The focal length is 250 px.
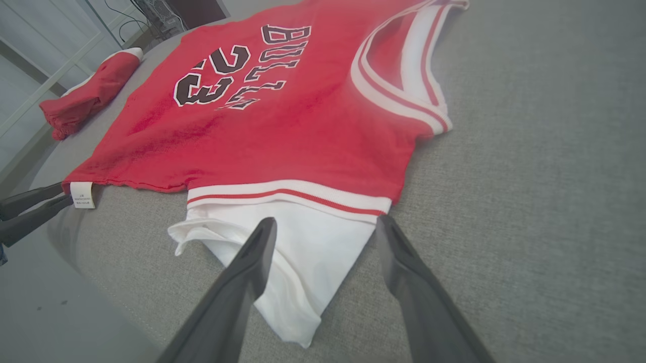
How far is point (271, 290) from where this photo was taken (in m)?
0.135

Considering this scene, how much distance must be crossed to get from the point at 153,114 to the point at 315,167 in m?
0.249

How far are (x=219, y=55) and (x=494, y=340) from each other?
1.168 feet

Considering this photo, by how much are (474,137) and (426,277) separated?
0.367 feet

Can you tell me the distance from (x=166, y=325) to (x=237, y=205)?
0.095m

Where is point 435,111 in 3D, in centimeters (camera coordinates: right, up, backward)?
(7.0, 4.2, -15.2)

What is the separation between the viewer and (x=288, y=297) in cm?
12.9

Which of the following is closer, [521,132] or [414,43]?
[521,132]

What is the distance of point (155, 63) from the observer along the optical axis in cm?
45.4

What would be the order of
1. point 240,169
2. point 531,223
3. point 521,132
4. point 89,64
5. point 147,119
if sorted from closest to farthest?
point 531,223 < point 521,132 < point 240,169 < point 147,119 < point 89,64

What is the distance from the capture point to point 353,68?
0.203 metres

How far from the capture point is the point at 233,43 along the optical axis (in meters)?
0.319

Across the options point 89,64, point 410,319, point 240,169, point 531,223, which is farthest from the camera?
point 89,64

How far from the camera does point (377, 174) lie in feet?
0.480

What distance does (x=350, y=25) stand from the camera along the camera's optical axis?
0.246m

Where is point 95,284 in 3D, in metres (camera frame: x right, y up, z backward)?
(-0.210, -0.097, -0.219)

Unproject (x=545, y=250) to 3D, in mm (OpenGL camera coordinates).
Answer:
(102, -33, -109)

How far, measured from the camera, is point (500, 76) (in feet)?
0.538

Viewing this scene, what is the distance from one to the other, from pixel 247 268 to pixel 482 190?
12.4cm

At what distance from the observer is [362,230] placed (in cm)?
13.4

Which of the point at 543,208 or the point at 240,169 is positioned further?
the point at 240,169

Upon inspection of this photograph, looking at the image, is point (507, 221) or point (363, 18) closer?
point (507, 221)

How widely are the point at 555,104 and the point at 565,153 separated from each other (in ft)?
0.118
